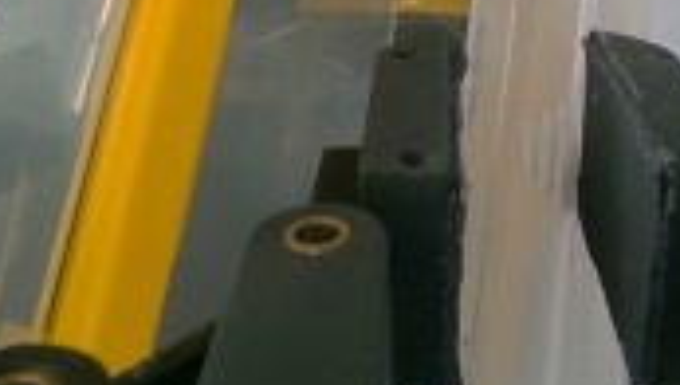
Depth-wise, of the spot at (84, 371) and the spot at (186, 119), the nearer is the spot at (84, 371).
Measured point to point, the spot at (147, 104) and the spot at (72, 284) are 1 inch apart.
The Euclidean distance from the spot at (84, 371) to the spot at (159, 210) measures 2 inches.
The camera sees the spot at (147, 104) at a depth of 5 inches.
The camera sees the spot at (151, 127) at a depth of 5 inches.
